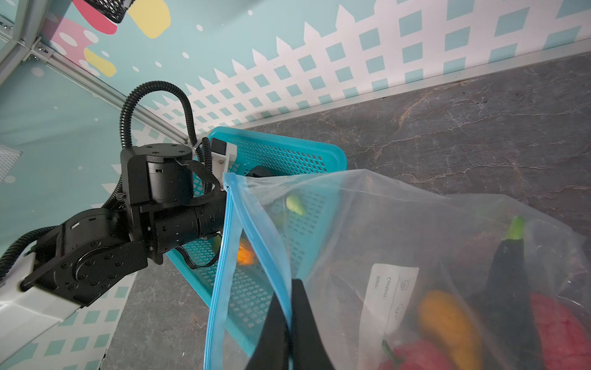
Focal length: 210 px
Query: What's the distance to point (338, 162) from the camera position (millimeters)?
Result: It's 284 mm away.
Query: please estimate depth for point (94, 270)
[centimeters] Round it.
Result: 20 cm, roughly.
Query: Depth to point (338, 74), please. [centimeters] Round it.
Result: Estimated at 42 cm.
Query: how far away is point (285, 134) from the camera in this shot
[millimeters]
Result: Estimated at 500 mm.
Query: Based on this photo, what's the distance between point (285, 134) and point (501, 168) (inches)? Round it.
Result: That's roughly 15 in.
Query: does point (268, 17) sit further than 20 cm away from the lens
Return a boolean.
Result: True
